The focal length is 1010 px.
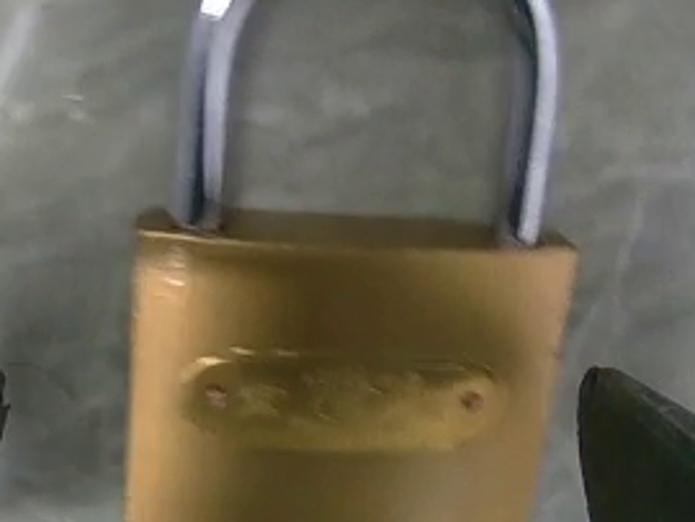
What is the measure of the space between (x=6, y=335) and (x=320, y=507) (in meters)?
0.056

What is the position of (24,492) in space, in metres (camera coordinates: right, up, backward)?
(-0.053, -0.038, -0.164)

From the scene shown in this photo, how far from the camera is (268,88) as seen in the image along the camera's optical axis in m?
0.150

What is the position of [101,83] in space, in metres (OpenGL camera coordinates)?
(-0.036, 0.026, -0.145)

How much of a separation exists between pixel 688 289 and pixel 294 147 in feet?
0.244

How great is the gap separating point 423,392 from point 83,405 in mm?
55

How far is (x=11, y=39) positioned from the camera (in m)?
0.141

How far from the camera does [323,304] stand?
0.146 meters

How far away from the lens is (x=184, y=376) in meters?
0.145

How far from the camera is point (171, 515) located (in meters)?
0.153

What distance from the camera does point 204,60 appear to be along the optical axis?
0.147 meters

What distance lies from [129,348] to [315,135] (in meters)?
0.045

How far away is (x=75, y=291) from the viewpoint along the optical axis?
0.155m

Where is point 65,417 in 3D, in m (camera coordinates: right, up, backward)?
(-0.046, -0.025, -0.161)

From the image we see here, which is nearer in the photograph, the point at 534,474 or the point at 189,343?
the point at 189,343

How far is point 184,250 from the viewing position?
0.143 metres

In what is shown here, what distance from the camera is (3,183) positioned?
14.7 centimetres

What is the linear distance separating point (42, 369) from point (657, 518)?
0.312ft
